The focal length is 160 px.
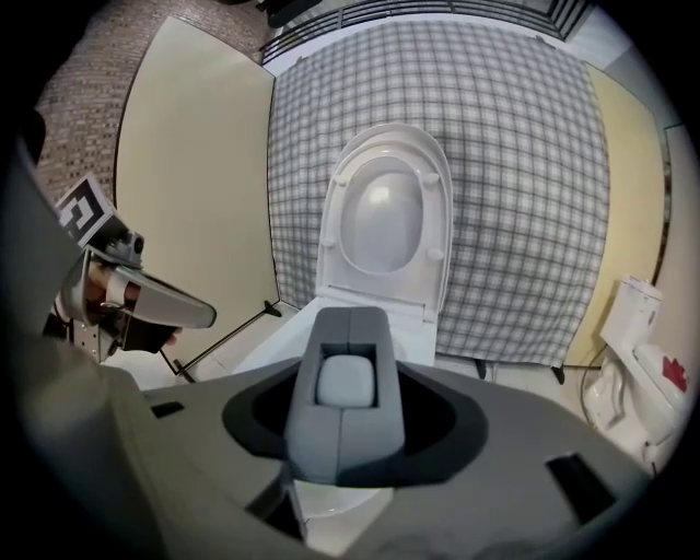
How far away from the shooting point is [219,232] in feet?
2.445

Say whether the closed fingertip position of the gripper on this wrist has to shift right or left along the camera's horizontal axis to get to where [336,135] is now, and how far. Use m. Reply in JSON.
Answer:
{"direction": "left", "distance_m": 0.063}

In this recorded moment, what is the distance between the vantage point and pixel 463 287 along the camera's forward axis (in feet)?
2.037

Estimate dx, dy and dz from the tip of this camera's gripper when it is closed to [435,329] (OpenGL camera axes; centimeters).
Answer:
(22.3, -8.1, -27.8)

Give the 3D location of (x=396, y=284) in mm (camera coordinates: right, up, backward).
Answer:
(122, -20, -436)

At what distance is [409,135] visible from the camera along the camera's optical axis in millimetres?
363

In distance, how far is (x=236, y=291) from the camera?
90.0 cm

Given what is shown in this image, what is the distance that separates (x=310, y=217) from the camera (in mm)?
846

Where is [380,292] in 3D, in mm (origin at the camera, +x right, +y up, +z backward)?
(82, -43, -462)

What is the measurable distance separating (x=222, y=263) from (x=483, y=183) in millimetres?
1287

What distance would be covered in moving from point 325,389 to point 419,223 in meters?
0.463

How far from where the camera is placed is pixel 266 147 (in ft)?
2.864

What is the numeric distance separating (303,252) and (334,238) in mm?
518

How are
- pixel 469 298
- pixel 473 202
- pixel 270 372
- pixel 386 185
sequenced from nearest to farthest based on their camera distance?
pixel 270 372
pixel 386 185
pixel 473 202
pixel 469 298

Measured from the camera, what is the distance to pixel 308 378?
0.214 feet

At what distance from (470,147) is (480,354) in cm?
93.6

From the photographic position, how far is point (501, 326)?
0.590 meters

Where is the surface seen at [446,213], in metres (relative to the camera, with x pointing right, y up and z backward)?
(0.227, 0.152, -0.347)

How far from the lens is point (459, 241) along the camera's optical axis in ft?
1.875

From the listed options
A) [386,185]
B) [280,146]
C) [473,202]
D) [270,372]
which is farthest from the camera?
[280,146]

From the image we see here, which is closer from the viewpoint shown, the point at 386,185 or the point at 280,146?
the point at 386,185

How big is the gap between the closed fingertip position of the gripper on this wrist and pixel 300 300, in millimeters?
1051

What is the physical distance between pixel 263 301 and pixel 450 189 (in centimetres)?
122.6

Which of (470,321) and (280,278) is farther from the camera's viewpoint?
(280,278)

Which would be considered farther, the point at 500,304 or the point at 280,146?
the point at 280,146

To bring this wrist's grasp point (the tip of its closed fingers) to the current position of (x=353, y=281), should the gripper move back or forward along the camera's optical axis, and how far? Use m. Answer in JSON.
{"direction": "forward", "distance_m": 0.382}

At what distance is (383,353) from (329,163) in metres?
0.858
